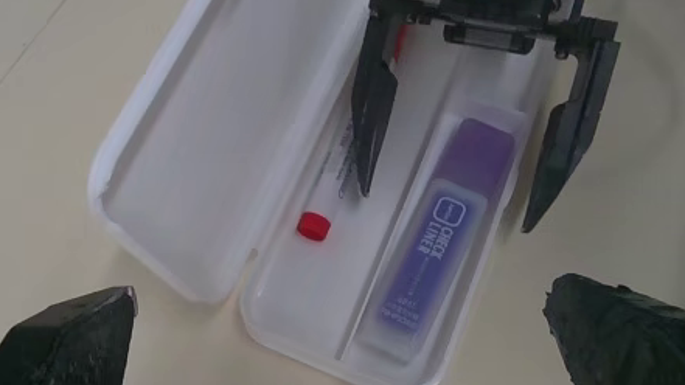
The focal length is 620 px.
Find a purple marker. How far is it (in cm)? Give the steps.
Location: (476, 162)
Edge pixels: (383, 350), (493, 127)
Size in the image = sqrt((493 - 383)**2 + (350 - 127)**2) = 249 px
Real size ~ 10.6 cm
Depth = focal length * real size / size in the image = 620 * 10.6 / 249 = 26.4 cm
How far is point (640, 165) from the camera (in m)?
0.268
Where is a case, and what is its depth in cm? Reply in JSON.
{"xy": [207, 163], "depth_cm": 21.9}
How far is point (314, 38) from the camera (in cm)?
26.2
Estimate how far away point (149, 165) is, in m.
0.192
